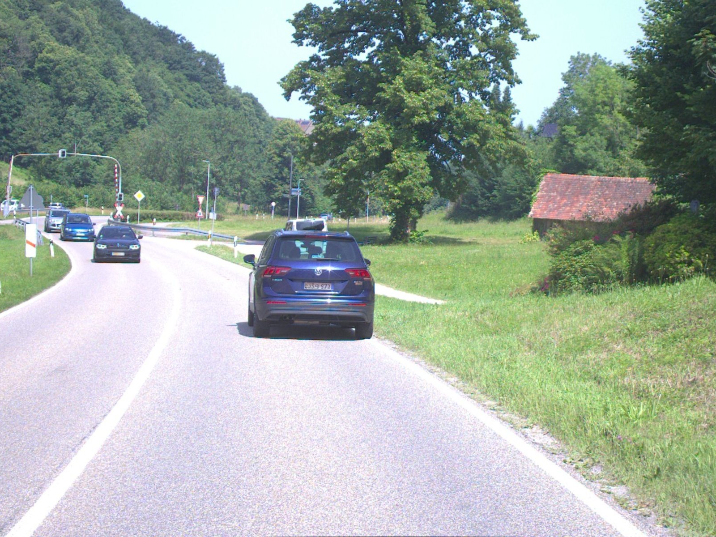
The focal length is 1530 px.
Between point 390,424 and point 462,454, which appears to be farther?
point 390,424

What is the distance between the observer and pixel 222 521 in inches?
327

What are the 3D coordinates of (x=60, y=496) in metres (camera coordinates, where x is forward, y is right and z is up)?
(9.02, -1.74, -1.33)

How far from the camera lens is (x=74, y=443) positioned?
11.3 m

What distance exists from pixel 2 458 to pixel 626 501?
14.0 ft

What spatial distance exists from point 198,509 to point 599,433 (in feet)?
13.6

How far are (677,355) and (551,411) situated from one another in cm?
229

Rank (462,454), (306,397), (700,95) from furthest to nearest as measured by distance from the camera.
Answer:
(700,95)
(306,397)
(462,454)

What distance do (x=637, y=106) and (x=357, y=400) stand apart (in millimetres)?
16687

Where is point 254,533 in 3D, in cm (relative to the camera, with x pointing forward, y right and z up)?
(795, -54, -136)

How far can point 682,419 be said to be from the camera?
11465 mm

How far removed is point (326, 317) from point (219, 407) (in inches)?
324

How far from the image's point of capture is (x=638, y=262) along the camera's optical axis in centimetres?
2932

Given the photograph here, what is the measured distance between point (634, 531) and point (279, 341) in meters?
14.4

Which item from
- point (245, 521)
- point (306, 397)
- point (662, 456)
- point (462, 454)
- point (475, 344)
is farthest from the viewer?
point (475, 344)

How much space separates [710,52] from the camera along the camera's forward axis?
27.4m

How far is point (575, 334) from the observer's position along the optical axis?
18014mm

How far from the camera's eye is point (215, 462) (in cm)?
1053

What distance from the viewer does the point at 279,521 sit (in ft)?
27.3

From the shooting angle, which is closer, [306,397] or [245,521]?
[245,521]

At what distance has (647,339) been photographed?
638 inches

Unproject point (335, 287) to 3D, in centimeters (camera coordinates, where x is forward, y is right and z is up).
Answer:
(2212, -32, -26)

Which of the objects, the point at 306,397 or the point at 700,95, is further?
the point at 700,95
